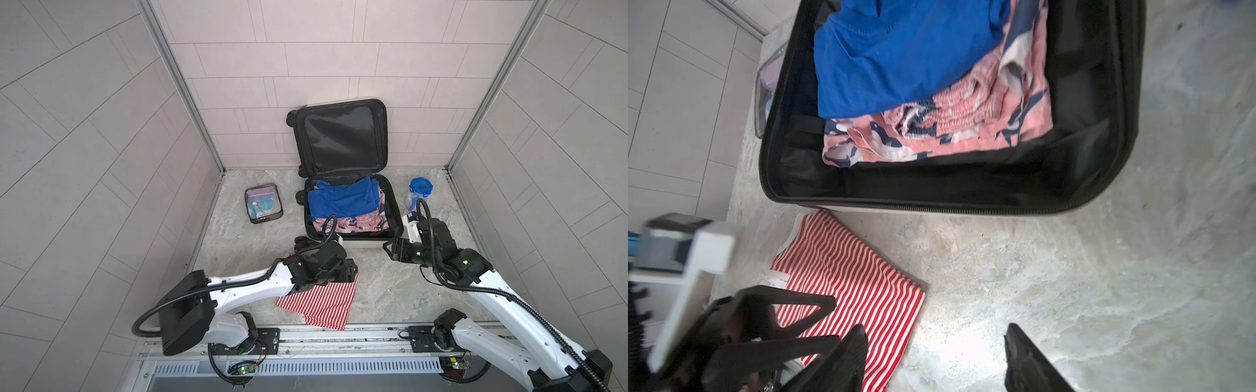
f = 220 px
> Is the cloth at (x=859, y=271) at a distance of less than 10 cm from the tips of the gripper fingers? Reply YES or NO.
NO.
